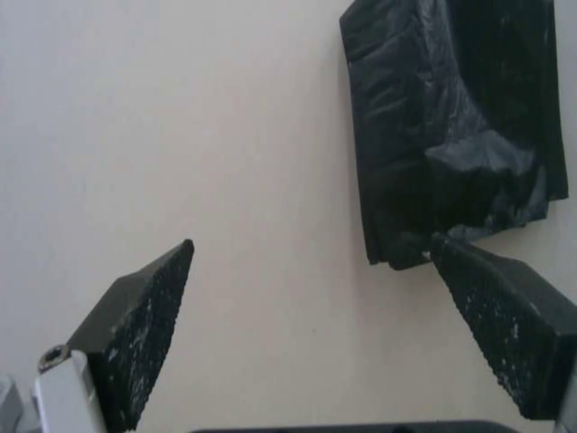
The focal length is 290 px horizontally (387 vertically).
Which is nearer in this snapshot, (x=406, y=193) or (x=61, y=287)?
(x=406, y=193)

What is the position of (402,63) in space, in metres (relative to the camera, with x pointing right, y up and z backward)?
(0.156, 0.159, -0.394)

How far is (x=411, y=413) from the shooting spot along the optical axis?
1.706 feet

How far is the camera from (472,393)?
20.07 inches

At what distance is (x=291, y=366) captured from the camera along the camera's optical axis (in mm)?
523

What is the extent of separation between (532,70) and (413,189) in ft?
0.685

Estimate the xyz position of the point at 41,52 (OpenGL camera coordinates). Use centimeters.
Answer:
(-44.5, 22.7, -52.2)

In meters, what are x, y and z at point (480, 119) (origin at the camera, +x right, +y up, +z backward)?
(0.271, 0.105, -0.406)

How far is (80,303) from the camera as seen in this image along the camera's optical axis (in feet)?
1.867

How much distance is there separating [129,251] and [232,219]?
20.6 cm

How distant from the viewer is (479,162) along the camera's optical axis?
15.82 inches

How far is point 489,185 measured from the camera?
0.405 meters

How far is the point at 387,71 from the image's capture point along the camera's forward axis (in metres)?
0.401

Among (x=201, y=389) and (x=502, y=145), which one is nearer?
(x=502, y=145)

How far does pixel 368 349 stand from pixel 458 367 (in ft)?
0.521

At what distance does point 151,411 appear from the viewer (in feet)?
1.831

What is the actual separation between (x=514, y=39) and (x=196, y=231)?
0.534 metres

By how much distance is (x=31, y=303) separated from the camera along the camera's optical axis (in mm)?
580

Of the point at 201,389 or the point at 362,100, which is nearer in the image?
the point at 362,100

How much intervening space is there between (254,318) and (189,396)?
173 mm

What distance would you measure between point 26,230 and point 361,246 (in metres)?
0.638
